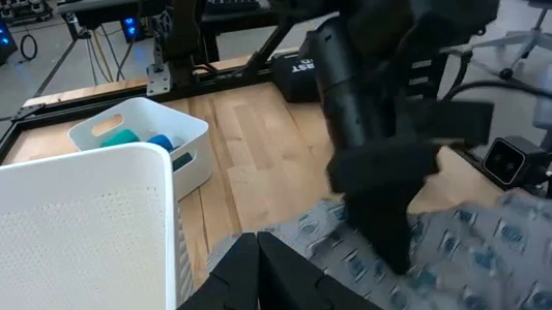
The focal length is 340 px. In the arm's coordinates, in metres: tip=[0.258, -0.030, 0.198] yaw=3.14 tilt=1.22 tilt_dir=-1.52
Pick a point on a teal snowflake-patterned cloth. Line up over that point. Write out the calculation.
Teal snowflake-patterned cloth: at (462, 285)
Going straight down, the gripper lands: below the picture
Gap right in the picture ~ 0.136 m
Gap up in the picture ~ 0.060 m
Picture right, in the arm's axes = (cos(yaw), sin(yaw)) = (cos(3.14), sin(3.14)) = (-1.000, 0.002)
Picture up, in the arm's axes = (-sin(yaw), cos(yaw)) = (-0.002, -1.000)
Move = gap right * picture right + gap up * picture up = 0.136 * (-1.000, 0.002) + 0.060 * (-0.002, -1.000) = (-0.136, -0.060) m
New position = tip + move = (0.258, -0.030) + (-0.136, -0.060) = (0.122, -0.090) m
Length of the move = sqrt((-0.136)**2 + (-0.060)**2) = 0.149 m
Lined up already (within 0.02 m)? 0.149 >= 0.02, so no
